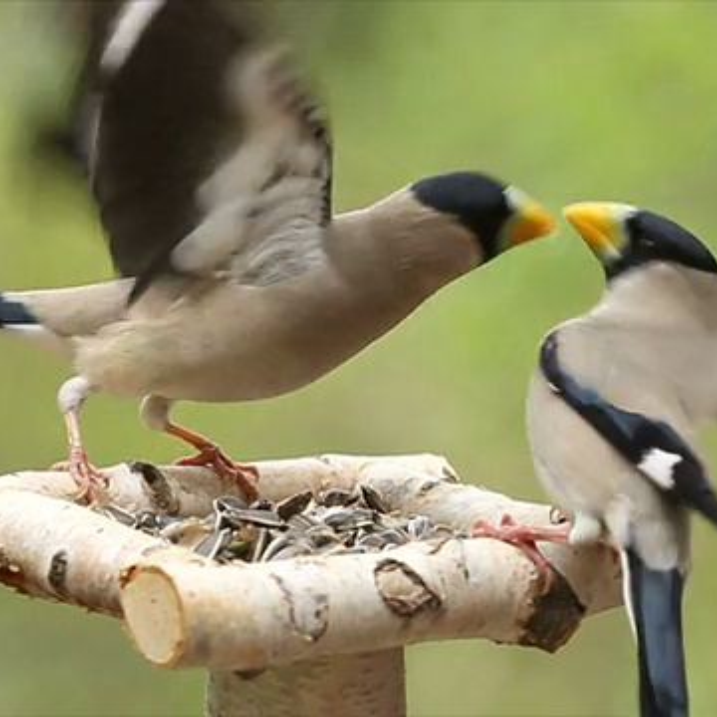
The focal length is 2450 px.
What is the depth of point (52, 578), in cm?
67.1
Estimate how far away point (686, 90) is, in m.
0.912
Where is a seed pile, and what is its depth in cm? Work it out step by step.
Pixel: (289, 526)
Edges: (106, 514), (453, 530)
Apparent size = √((453 - 106)² + (530 - 514)²) = 347 px
True size ≈ 10.4 cm
Distance = focal length × true size / apparent size = 2450 × 10.4 / 347 = 73.4 cm
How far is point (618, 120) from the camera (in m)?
0.912
